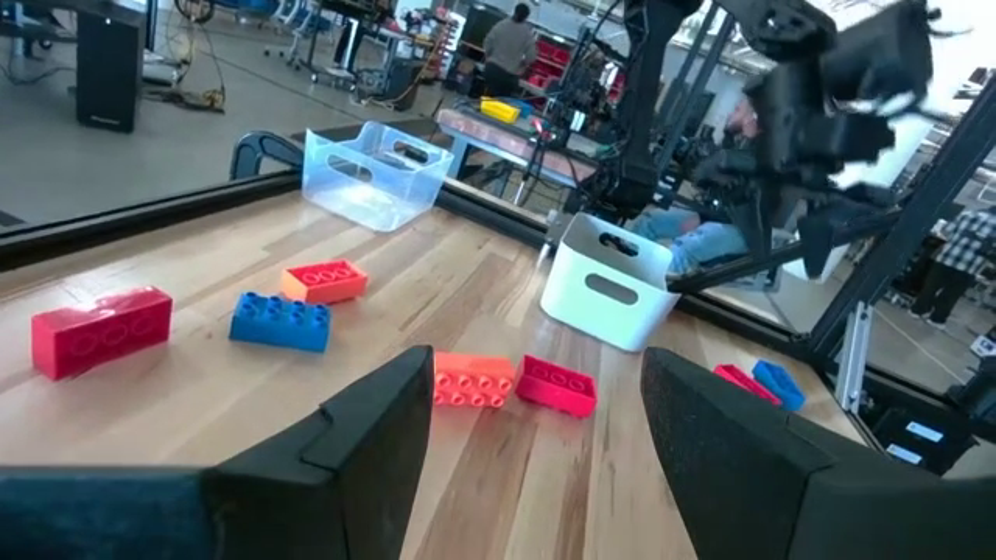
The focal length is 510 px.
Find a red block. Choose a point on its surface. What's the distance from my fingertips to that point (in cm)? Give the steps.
Where the fingertips would meet: at (548, 373), depth ≈ 11.0 cm
Red block: at (84, 335), depth ≈ 27.0 cm
Ahead = object depth − fingertip depth = 27.0 − 11.0 = 16.0 cm
Right of the fingertips ≈ -23.6 cm
Down from the fingertips ≈ 0.8 cm
Straight-line distance = √(ahead² + right² + down²) = √(16.0² + (-23.6)² + 0.8²) = 28.5 cm
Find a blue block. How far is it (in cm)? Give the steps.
Pixel: (274, 321)
Edge pixels: (277, 346), (284, 298)
Span in the image = √((284 − 277)² + (346 − 298)²) = 49 px
Physical span ≈ 3.5 cm
Distance = focal length × physical span ÷ span in the image = 510 × 3.5 ÷ 49 = 36.4 cm
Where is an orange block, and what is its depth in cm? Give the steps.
Pixel: (475, 378)
Edge pixels: (471, 405), (475, 355)
Span in the image = √((475 − 471)² + (405 − 355)²) = 50 px
Physical span ≈ 3.6 cm
Distance = focal length × physical span ÷ span in the image = 510 × 3.6 ÷ 50 = 36.7 cm
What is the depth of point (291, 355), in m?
0.350
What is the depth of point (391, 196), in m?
0.594
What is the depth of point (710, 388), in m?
0.084
